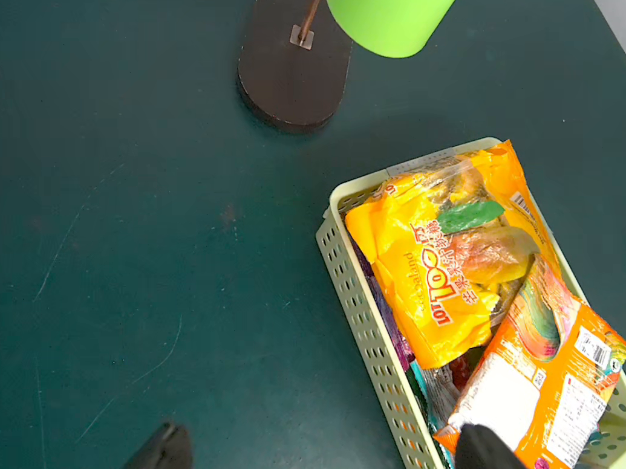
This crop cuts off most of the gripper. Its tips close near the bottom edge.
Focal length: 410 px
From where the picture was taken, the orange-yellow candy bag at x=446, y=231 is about 0.324 m away.
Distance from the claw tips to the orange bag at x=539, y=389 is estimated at 0.265 m.
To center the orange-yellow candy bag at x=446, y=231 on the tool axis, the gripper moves 0.097 m to the right and 0.067 m down.
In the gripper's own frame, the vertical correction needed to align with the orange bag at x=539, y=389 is 0.151 m down.
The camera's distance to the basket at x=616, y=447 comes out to 0.354 m.
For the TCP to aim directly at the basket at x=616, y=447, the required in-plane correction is 0.255 m to the right and 0.239 m down.
